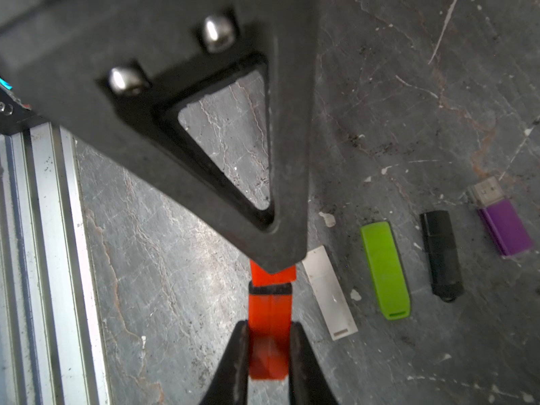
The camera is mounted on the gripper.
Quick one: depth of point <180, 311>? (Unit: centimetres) 17.5
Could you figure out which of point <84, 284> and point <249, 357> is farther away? point <84, 284>
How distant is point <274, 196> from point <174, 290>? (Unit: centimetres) 14.5
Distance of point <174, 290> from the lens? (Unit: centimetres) 17.7
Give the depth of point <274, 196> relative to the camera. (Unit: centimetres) 7.0
